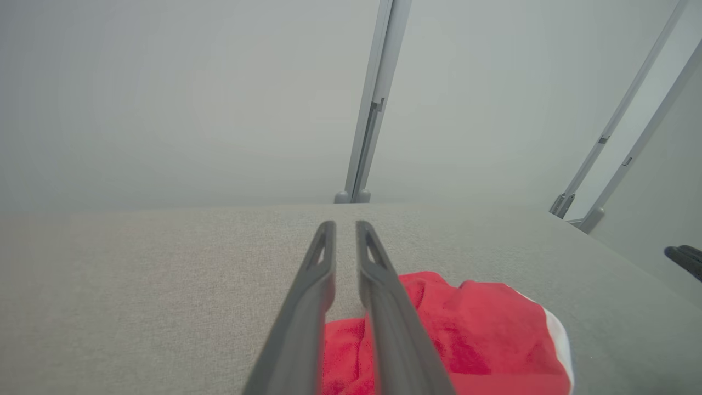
viewer distance to the garment near (472, 329): 18.0 centimeters
the garment near (472, 329) ↔ the spot at pixel (540, 152) distance: 104.0 centimeters
real distance the spot at pixel (572, 331) to the spot at pixel (227, 24): 70.4 centimeters
measured depth of the spot at pixel (540, 152): 97.0 centimeters
additional distance the spot at pixel (572, 331) beyond the spot at pixel (92, 337): 8.9 centimeters
